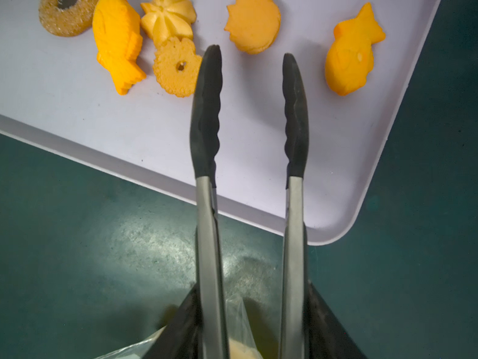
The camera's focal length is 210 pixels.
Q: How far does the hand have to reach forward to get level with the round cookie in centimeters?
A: 12.9
